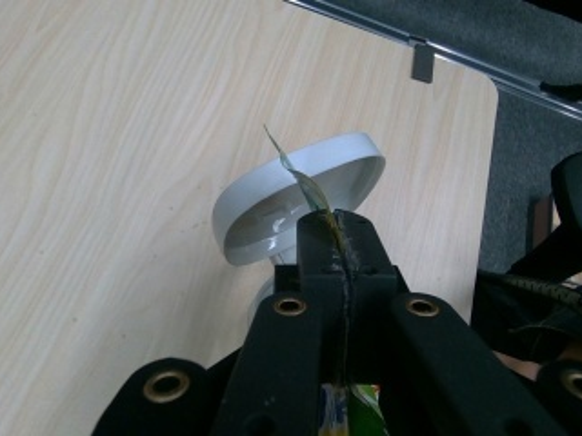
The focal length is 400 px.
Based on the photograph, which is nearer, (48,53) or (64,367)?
(64,367)

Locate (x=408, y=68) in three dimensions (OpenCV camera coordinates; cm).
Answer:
(11.8, -15.1, 39.5)

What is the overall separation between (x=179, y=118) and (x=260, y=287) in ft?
0.53

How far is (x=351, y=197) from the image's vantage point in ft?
0.61

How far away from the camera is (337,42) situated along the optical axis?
0.39 meters

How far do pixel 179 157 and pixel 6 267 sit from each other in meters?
0.15

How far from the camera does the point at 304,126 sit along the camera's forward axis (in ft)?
1.17

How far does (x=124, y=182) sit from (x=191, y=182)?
0.170 feet

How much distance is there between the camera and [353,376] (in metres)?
0.08

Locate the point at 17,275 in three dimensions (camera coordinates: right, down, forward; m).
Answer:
(-0.194, 0.041, 0.280)

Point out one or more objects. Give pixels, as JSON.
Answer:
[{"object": "white bowl", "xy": [302, 202]}]

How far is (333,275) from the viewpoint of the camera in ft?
0.28

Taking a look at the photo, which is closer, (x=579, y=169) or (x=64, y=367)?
(x=64, y=367)

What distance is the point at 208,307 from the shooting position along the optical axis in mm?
290

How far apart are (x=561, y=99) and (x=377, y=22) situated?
2.144 feet

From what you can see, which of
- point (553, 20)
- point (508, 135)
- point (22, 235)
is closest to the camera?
point (22, 235)

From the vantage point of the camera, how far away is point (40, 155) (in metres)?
0.31

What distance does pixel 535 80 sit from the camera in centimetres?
127.8
